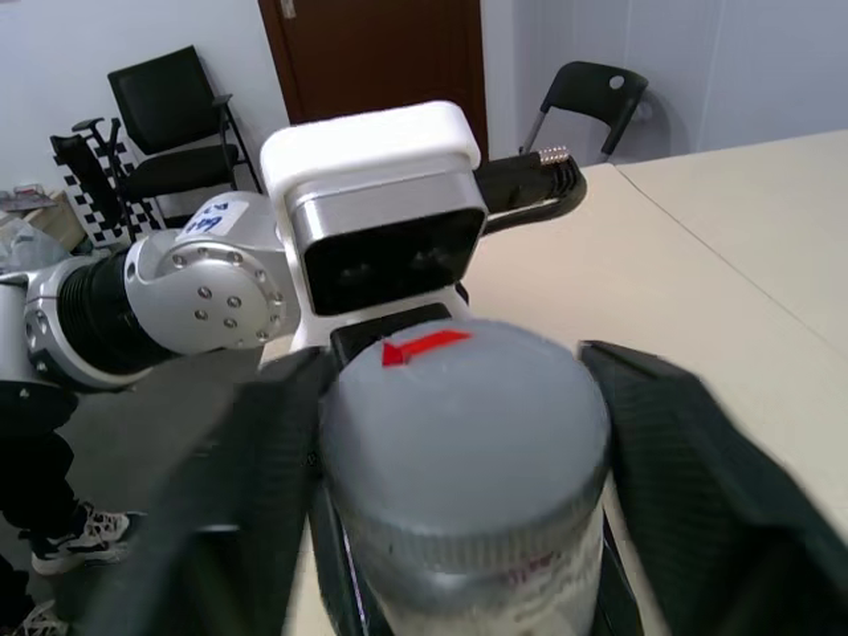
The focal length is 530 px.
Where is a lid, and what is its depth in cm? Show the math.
Pixel: (464, 432)
Edge pixels: (322, 445), (606, 445)
Size in pixels = 606 − 322 = 284 px
True size ≈ 4.4 cm
Distance = focal length × true size ÷ size in pixels = 530 × 4.4 ÷ 284 = 8.2 cm
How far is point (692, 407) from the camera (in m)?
0.072
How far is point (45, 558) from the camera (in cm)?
114.5
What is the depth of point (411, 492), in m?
0.072
